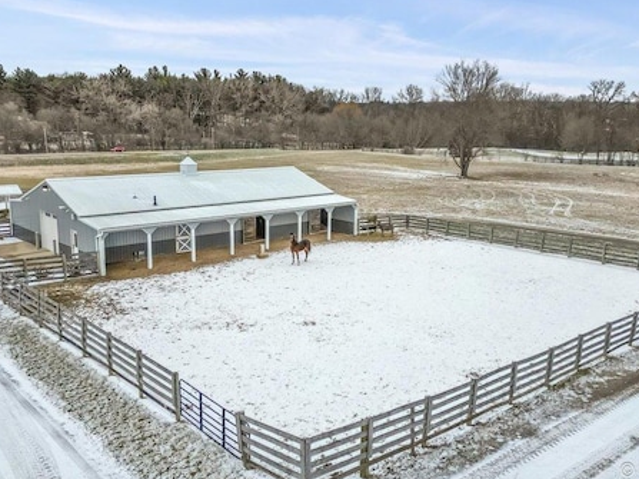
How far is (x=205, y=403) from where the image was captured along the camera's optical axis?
12545 mm

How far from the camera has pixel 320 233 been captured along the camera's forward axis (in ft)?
109

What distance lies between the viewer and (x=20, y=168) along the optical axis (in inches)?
2426

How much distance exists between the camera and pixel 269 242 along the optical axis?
97.6 feet

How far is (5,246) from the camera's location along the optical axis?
29.3 m

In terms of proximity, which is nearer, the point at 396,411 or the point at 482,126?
the point at 396,411

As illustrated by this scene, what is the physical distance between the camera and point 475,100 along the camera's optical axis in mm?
70371

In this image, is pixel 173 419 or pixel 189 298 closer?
pixel 173 419

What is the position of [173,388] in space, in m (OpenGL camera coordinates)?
(-3.13, -3.19, -12.30)

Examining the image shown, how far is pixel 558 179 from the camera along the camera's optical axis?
6471cm

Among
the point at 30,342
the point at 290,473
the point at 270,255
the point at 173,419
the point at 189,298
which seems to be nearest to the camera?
the point at 290,473

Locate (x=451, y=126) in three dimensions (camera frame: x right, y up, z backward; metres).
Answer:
(16.32, 14.03, -71.30)

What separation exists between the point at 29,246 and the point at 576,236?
2975 centimetres

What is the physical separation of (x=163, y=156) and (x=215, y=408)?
65.2m

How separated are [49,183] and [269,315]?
14.7 metres

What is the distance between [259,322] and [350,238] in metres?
15.1

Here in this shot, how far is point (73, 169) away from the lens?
60.2m

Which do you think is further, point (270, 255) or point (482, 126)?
point (482, 126)

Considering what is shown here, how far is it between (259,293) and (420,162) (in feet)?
203

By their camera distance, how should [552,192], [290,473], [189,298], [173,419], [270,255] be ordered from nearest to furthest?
1. [290,473]
2. [173,419]
3. [189,298]
4. [270,255]
5. [552,192]

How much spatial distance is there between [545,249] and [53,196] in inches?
963

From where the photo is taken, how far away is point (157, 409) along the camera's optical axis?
500 inches

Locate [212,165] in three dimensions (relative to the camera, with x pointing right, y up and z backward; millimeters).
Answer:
(-13102, 9082, -69946)
